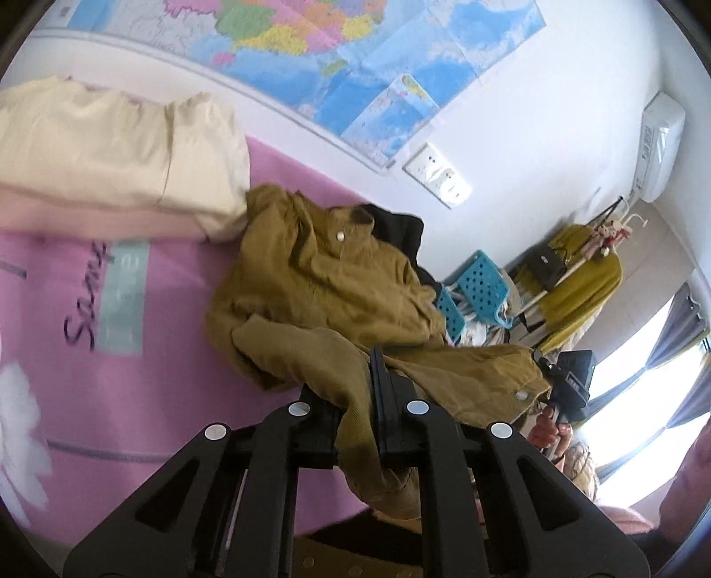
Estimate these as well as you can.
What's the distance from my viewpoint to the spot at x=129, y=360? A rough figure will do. about 7 inches
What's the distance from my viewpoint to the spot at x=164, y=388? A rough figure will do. about 7 inches
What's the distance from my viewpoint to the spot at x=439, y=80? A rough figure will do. about 16 inches
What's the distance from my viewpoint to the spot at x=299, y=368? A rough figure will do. about 4 inches
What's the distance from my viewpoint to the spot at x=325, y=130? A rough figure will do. about 18 inches
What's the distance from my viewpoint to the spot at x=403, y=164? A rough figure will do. about 23 inches
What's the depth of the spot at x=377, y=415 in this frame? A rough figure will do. about 3 inches
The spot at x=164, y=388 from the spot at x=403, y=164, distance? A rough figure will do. about 24 inches
